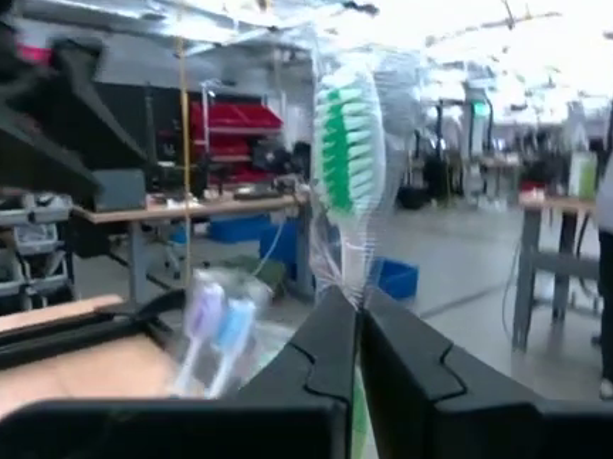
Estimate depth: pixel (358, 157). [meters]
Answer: 0.11 m
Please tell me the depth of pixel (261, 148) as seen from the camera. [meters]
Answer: 5.16 m
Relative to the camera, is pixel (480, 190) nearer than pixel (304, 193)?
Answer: no
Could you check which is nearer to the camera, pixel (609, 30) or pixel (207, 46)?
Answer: pixel (609, 30)
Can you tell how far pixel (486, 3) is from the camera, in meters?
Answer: 4.63 m
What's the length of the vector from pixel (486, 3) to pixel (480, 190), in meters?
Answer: 2.07 m
